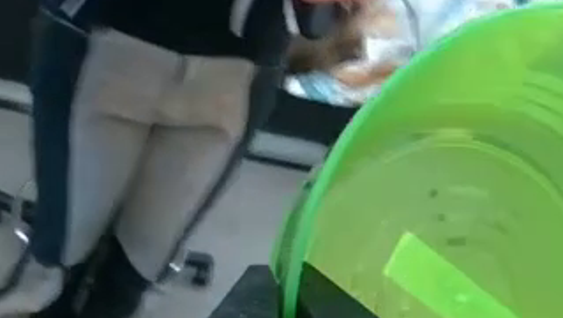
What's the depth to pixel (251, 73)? 73.1 cm
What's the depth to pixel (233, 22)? 67.0 cm
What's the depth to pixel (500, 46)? 12.4 cm
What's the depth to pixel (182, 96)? 71.3 cm
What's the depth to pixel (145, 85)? 69.6 cm
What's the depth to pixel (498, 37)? 12.1 cm
